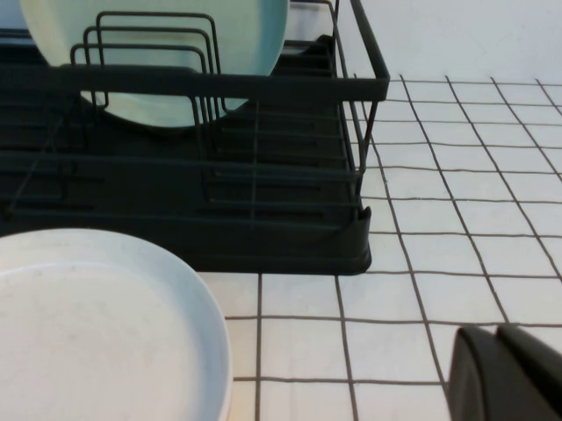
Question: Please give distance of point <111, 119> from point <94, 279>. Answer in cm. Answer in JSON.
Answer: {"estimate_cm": 19.1}

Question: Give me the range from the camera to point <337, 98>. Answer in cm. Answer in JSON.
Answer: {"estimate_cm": 25.8}

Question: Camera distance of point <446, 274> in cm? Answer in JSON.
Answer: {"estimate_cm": 33.5}

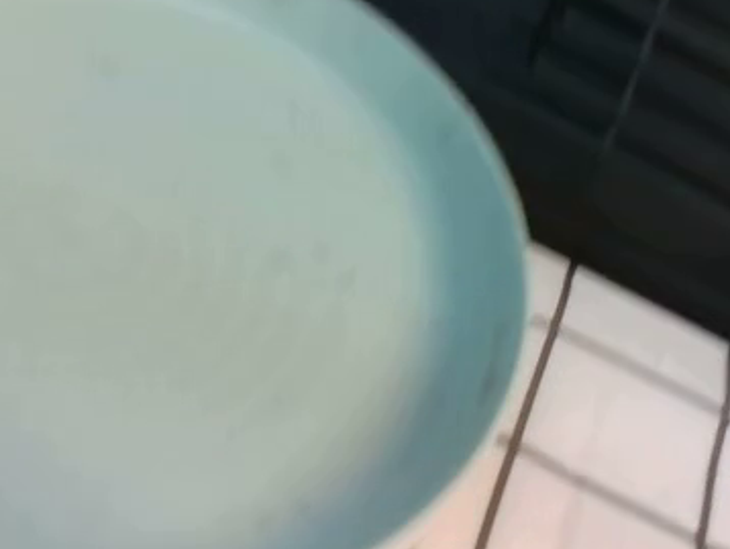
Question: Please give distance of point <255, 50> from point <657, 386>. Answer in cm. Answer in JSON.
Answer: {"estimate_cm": 13.0}

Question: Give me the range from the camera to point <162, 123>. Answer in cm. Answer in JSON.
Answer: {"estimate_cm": 27.8}

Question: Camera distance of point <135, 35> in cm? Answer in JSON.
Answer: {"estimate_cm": 28.9}

